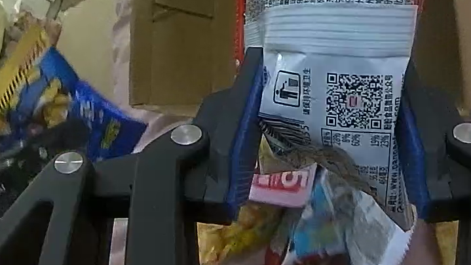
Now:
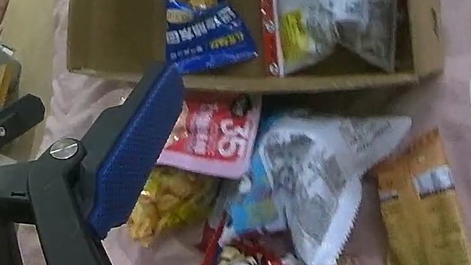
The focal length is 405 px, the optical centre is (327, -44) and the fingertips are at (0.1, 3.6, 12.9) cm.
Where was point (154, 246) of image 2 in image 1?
out of view
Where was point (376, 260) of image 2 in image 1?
out of view
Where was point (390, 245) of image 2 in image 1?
out of view
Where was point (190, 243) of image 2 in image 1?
out of view
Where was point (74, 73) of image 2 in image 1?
[135, 108]
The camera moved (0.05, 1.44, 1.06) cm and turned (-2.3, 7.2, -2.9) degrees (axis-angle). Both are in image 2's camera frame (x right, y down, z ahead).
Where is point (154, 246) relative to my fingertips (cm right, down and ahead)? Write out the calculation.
Same point in image 1: out of view, so can't triangulate
Estimated depth ≈ 24.0 cm
Right of the camera ≈ -13.8 cm
Down from the camera ≈ 23.2 cm
Offset = (right, down, depth) - fingertips = (-13.8, 23.2, 24.0) - (0.1, 3.6, 12.9) = (-13.9, 19.6, 11.1) cm
Would closing now pinch that exact spot? no
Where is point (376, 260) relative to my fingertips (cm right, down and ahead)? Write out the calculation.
Same point in image 1: out of view, so can't triangulate
Estimated depth ≈ 19.6 cm
Right of the camera ≈ 3.0 cm
Down from the camera ≈ 18.7 cm
Offset = (right, down, depth) - fingertips = (3.0, 18.7, 19.6) - (0.1, 3.6, 12.9) = (2.9, 15.1, 6.7) cm
Would closing now pinch that exact spot? no
